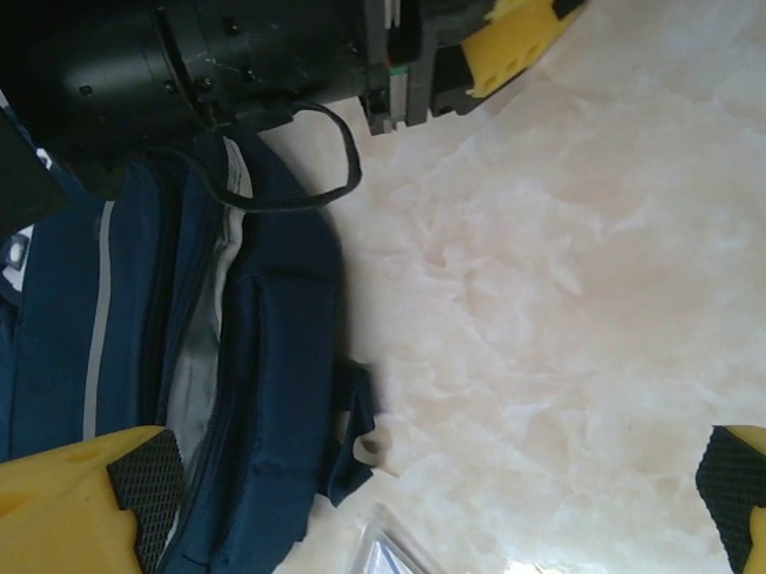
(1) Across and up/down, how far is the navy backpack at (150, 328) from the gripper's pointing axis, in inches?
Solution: Left 6.3 inches; down 3.8 inches.
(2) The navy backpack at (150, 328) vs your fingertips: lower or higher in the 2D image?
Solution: Higher.
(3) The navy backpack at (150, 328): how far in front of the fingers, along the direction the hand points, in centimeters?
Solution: 18.1 centimeters.
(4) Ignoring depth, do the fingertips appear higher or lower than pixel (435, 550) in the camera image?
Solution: Higher.
